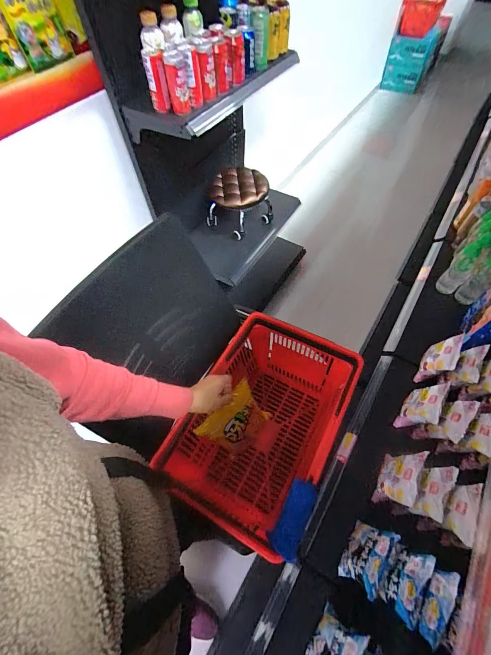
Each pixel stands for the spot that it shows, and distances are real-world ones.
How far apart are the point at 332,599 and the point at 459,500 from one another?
1.471ft

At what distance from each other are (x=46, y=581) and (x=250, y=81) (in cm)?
120.8

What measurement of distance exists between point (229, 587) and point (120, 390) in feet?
3.793

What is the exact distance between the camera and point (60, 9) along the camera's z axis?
0.723 metres

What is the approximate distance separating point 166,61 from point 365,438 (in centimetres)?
125.5

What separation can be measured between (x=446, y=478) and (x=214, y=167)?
129.5cm

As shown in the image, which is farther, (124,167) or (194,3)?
(124,167)

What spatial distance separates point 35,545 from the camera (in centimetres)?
19.1

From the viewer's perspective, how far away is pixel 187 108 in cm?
85.2

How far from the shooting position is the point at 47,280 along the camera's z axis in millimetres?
1235

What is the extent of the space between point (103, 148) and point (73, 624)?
1.189 m

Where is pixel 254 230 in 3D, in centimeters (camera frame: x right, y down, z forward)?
(4.3, -44.7, 134.5)

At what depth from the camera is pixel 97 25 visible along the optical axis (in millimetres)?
765

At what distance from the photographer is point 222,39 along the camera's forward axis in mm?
815

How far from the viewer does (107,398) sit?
43.1cm

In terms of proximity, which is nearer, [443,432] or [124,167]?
[443,432]

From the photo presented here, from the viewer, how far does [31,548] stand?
0.191m

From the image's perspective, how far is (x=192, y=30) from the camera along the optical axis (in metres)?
0.822

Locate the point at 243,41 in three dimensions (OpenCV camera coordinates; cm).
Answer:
(-0.5, -83.1, 85.1)

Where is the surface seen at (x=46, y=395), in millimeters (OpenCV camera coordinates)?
(-149, 51, 219)

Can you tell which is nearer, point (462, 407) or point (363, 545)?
point (363, 545)

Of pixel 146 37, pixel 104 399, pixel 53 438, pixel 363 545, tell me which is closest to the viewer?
pixel 53 438

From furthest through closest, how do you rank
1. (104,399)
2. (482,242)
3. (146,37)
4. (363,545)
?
1. (482,242)
2. (146,37)
3. (363,545)
4. (104,399)
